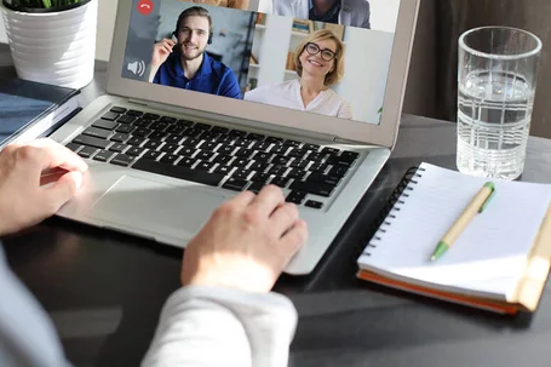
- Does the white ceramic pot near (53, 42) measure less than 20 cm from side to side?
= Yes
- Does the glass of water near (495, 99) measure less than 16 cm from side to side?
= Yes
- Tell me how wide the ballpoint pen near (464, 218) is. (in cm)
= 1.1
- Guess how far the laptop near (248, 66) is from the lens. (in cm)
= 150.8
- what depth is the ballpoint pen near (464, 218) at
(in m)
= 1.318
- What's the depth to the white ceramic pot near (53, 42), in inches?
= 64.0
